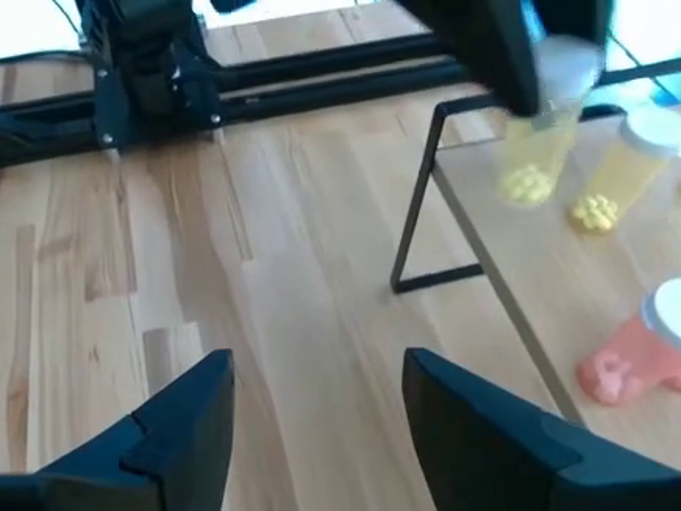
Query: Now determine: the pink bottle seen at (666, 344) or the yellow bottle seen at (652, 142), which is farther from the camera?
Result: The yellow bottle.
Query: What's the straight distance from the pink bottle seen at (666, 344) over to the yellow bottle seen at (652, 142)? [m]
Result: 0.096 meters.
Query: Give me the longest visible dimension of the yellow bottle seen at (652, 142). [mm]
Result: 65 millimeters.
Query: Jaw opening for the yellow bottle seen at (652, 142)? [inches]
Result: 1.0 inches.
